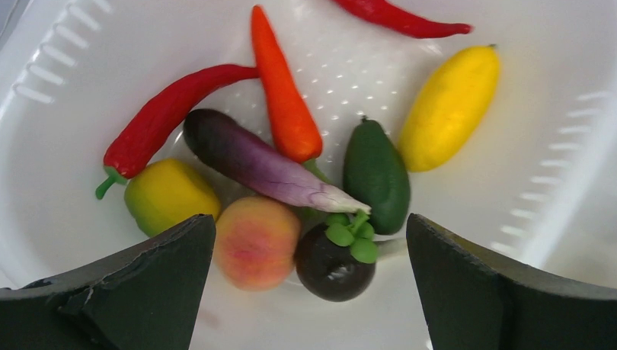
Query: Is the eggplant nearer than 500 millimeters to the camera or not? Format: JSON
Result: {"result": true}
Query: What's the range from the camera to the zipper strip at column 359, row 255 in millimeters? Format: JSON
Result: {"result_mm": null}
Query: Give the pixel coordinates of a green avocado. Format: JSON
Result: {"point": [376, 175]}
